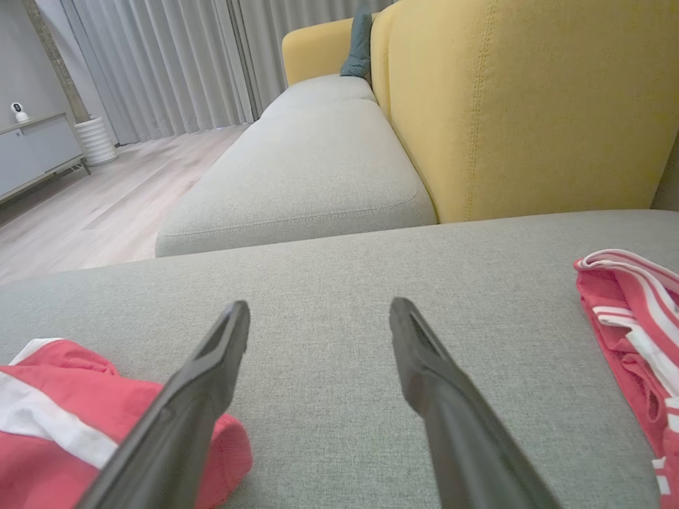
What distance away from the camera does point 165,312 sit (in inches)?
13.97

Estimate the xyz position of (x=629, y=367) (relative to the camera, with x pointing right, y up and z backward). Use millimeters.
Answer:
(191, -74, -231)

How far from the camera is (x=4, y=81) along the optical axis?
7.908 feet

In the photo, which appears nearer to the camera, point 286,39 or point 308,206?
point 308,206

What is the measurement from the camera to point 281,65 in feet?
11.227

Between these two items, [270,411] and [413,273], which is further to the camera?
[413,273]

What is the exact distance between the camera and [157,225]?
63.61 inches

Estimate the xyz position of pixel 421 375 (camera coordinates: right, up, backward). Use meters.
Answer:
(0.019, -0.028, -0.079)

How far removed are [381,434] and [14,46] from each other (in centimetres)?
383.6

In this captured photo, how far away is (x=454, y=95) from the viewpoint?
21.20 inches

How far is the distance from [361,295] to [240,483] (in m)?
0.188

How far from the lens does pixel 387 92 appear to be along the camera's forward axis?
1509 millimetres

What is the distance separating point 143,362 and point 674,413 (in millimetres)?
368

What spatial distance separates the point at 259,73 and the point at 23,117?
2.003 meters

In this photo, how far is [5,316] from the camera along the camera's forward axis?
413mm

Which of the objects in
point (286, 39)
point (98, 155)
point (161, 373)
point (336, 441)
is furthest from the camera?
point (98, 155)

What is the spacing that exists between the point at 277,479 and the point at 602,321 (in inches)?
9.65

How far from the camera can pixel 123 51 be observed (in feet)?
10.881

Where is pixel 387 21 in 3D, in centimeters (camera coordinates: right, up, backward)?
(19.3, 95.3, -150.3)

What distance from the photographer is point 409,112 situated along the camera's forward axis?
934mm

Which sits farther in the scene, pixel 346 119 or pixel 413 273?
pixel 346 119

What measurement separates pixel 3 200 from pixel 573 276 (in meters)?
2.878

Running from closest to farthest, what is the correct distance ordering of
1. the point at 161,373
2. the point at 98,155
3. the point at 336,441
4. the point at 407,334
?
the point at 407,334 < the point at 336,441 < the point at 161,373 < the point at 98,155
